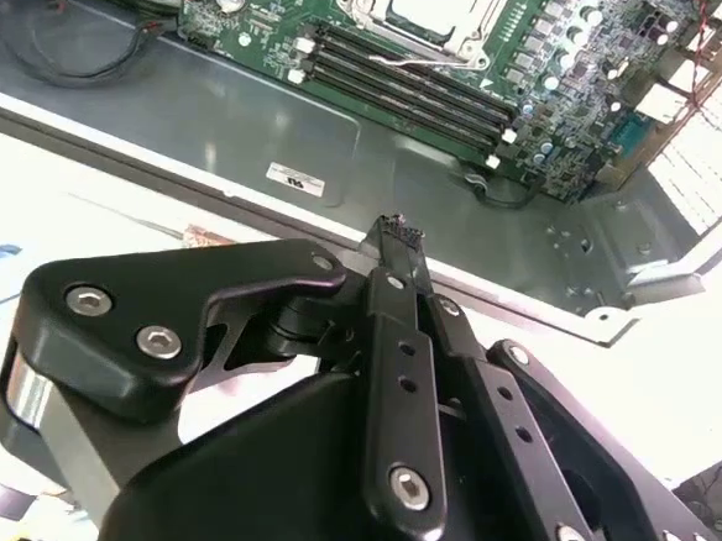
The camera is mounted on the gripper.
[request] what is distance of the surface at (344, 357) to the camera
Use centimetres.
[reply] 10.8 cm or so.
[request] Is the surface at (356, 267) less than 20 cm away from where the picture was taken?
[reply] yes
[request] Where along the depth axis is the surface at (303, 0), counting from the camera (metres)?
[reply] 0.298 m, roughly.
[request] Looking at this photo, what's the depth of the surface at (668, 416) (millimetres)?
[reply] Its depth is about 536 mm.
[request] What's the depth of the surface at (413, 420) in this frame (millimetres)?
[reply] Somewhere near 76 mm.
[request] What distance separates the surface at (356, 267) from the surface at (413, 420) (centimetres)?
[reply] About 6.0 cm.
